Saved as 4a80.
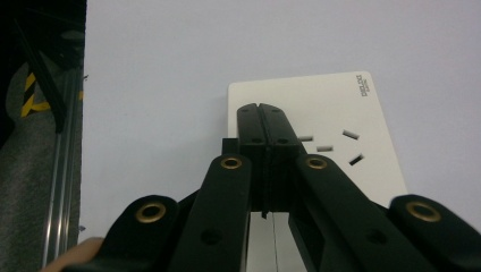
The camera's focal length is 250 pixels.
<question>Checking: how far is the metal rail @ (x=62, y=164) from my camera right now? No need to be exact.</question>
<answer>92cm</answer>
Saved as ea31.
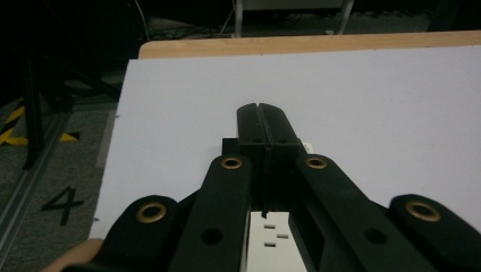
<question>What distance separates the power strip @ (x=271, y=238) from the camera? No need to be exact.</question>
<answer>17cm</answer>
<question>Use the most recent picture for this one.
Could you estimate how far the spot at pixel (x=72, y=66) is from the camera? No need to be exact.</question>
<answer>111cm</answer>
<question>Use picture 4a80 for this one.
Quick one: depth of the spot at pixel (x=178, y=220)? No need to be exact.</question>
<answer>6cm</answer>
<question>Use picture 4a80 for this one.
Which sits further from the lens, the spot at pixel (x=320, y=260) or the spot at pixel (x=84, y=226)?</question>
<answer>the spot at pixel (x=84, y=226)</answer>
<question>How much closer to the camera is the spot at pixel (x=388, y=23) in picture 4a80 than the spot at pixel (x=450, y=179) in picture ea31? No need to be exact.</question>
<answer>5cm</answer>
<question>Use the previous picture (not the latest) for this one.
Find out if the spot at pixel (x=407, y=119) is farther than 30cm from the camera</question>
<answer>no</answer>
